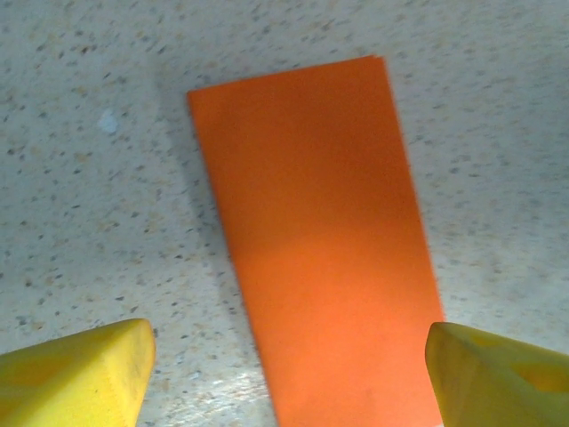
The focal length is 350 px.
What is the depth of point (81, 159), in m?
0.148
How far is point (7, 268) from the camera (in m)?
0.143
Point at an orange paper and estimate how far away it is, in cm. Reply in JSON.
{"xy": [303, 149], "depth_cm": 16.6}
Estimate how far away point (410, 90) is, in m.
0.176
